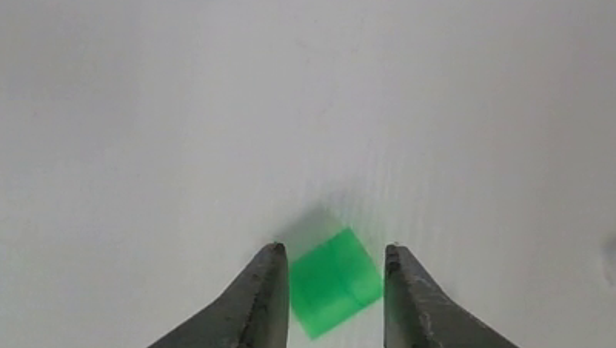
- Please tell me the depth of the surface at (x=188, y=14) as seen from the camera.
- ~19.5 centimetres
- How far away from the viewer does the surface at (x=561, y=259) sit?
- ~23.7 centimetres
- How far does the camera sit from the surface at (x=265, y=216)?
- ~21.2 centimetres
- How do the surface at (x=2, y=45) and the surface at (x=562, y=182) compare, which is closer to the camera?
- The surface at (x=2, y=45)
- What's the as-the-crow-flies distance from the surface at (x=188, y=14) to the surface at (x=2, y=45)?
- ~5.2 centimetres
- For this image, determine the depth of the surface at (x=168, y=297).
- ~21.2 centimetres
